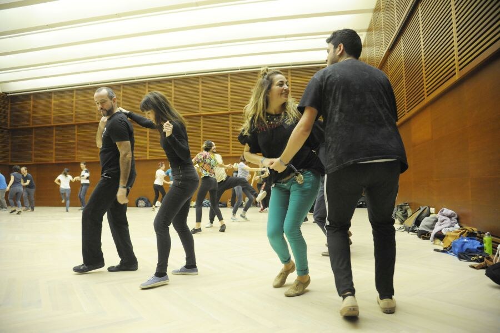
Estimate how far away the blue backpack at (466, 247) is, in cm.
339.3
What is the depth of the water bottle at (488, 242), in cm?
322.3
